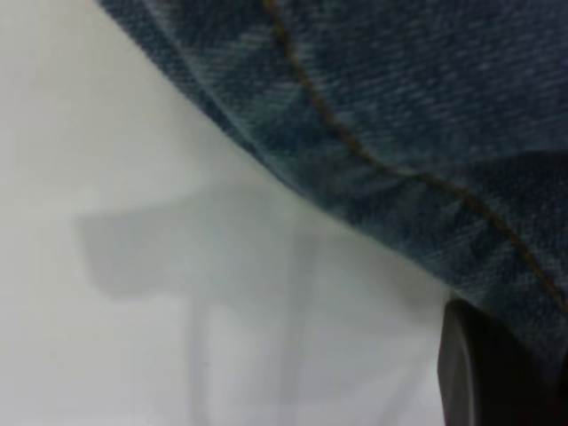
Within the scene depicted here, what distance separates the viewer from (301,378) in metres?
0.155

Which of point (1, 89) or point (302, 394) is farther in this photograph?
point (302, 394)

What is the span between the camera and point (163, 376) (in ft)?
0.489

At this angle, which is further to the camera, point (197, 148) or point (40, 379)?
point (40, 379)

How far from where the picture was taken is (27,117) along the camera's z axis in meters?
0.099

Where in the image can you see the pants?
(399, 114)

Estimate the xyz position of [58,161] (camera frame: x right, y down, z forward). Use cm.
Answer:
(-4.5, -1.1, 10.5)

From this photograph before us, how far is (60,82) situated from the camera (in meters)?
0.096

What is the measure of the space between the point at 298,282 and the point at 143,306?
0.124 ft

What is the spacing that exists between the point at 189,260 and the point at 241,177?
2.5 centimetres

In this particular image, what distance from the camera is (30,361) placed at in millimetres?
141

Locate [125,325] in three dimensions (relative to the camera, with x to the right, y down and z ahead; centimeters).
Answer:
(-4.1, 2.6, 13.5)

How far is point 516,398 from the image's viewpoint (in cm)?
8.5

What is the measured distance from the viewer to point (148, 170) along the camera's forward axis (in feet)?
0.354

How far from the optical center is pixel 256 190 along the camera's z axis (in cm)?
11.4

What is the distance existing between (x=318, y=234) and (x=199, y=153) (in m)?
0.034

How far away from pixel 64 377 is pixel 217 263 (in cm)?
5.8

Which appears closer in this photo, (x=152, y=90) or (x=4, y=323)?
(x=152, y=90)
